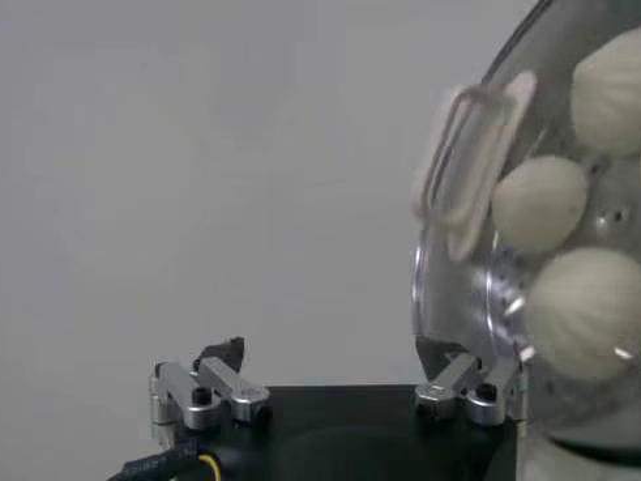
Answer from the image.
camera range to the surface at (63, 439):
22 inches.
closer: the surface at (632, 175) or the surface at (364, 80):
The surface at (632, 175).
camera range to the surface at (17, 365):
22 inches.
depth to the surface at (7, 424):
22 inches.
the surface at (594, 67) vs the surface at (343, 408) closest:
The surface at (343, 408).
